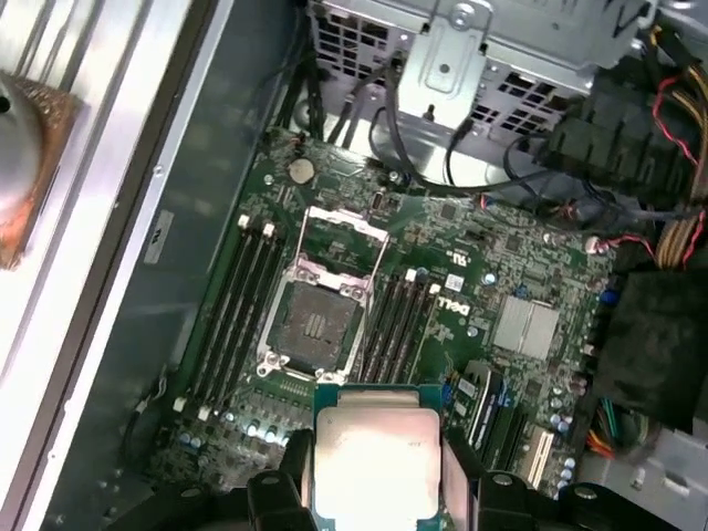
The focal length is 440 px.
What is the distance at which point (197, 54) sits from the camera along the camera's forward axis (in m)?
0.205

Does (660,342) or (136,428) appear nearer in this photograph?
(660,342)

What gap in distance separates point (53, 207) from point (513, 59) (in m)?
0.380

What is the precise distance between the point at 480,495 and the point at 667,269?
0.277 meters

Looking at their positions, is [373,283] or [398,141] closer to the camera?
[398,141]

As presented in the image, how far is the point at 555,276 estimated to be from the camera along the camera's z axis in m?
0.355

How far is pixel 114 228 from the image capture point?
19.9cm

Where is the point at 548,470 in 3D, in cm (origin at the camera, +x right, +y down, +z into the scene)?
(15.5, 15.8, 34.3)

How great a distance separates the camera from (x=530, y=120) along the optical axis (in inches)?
13.38

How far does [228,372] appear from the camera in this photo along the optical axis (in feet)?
1.133

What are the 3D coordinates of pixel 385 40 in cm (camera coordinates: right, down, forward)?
(2.3, -15.9, 30.0)

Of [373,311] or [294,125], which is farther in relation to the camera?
[294,125]

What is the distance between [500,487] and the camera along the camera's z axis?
105mm

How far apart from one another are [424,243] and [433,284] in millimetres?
39

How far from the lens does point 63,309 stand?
0.366 metres

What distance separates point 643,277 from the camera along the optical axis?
1.030 feet

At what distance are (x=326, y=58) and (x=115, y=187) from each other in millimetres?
209
